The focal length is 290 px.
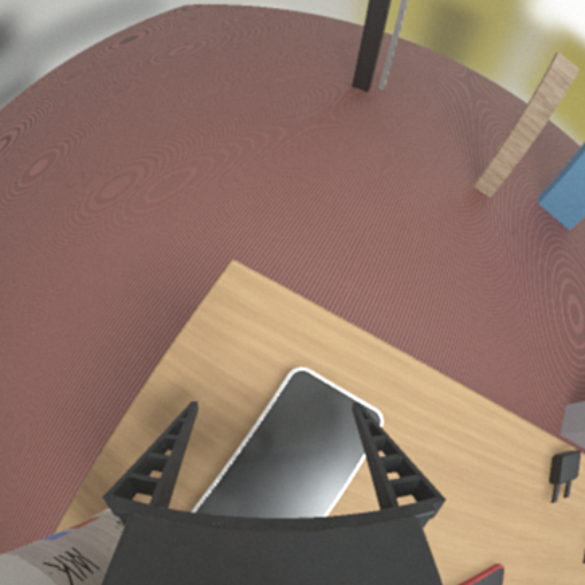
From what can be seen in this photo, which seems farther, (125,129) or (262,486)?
(125,129)

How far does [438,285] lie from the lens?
1.18 metres

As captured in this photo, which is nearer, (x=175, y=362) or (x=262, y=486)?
(x=262, y=486)

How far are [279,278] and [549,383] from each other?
4.715 feet

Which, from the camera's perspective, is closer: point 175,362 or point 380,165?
point 175,362

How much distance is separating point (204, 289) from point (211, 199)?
1.480 feet

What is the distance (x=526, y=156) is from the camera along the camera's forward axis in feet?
5.85

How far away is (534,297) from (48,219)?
2643 mm

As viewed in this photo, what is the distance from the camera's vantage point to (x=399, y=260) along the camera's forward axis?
120.8 cm

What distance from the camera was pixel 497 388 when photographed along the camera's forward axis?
3.321 ft

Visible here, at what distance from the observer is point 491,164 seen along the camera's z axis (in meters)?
1.28

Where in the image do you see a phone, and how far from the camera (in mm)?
(293, 454), 155 mm

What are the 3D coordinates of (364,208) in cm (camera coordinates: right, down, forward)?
(33.8, -38.7, 130.7)

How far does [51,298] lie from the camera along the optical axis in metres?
1.00

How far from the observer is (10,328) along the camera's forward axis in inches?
36.01

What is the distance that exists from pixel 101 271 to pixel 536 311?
83.16 inches

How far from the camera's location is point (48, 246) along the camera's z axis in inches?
43.29

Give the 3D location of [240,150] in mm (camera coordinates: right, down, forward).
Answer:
(-262, -745, 1407)
